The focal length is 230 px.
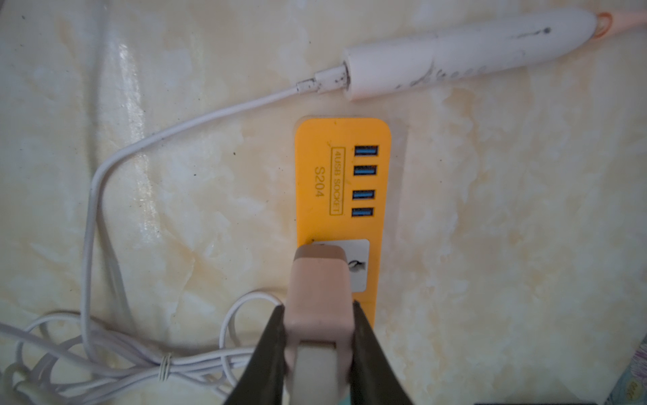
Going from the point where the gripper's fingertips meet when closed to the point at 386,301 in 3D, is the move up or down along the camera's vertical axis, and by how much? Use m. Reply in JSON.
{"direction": "down", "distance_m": 0.027}

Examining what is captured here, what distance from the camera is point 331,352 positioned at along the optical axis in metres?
0.07

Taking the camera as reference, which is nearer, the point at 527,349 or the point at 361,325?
the point at 361,325

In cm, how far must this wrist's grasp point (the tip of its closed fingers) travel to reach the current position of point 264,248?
7.0

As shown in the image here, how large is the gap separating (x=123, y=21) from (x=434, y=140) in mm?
177

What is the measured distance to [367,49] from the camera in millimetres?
112

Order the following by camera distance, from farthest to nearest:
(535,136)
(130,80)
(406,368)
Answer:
(406,368), (535,136), (130,80)

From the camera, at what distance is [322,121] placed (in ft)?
0.35

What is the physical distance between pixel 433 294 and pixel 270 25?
203 millimetres

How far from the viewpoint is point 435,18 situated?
0.394 feet

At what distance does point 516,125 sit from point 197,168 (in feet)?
0.65

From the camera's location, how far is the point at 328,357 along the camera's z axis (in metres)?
0.07

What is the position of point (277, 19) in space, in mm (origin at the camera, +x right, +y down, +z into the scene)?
(-19, -83, 115)

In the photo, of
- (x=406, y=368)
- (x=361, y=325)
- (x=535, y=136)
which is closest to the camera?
(x=361, y=325)

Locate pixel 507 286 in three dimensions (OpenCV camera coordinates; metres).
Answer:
(0.155, 0.069, 0.183)

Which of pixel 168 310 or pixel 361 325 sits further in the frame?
pixel 168 310

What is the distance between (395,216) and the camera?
0.505ft

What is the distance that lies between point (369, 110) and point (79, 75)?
0.15 metres

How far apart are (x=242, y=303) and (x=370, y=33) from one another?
17.9 centimetres

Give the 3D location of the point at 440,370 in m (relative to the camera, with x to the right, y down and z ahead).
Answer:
(0.114, 0.150, 0.207)

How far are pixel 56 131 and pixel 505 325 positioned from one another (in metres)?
0.34

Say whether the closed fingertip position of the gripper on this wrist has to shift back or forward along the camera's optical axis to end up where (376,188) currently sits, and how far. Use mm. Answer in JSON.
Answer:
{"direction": "forward", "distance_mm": 22}

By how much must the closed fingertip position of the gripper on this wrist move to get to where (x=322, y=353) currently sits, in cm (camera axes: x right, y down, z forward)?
(0.2, -0.2, -2.1)

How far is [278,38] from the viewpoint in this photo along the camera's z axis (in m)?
0.12

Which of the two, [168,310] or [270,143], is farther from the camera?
[168,310]

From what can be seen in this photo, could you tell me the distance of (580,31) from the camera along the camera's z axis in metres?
0.12

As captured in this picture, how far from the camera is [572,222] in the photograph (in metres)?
0.17
